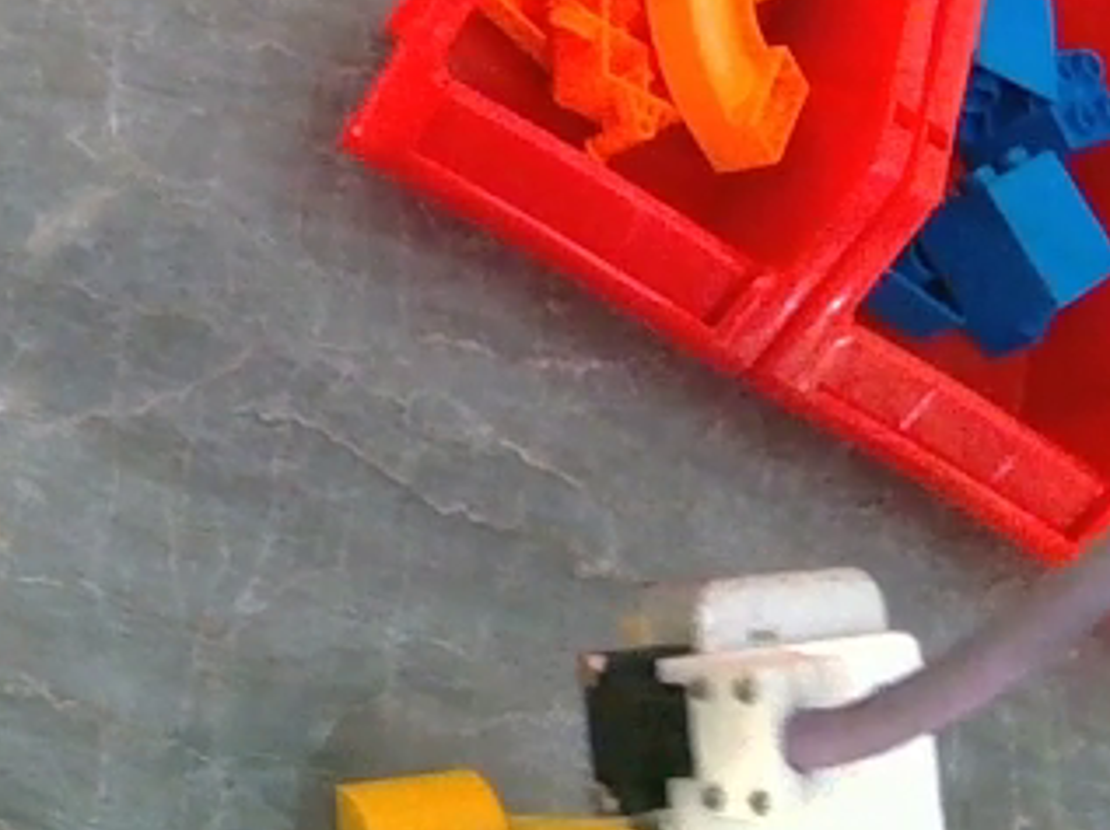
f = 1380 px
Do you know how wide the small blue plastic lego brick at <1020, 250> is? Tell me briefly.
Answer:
Close to 0.046 m.
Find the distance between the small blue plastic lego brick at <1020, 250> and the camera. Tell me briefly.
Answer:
Close to 0.371 m.
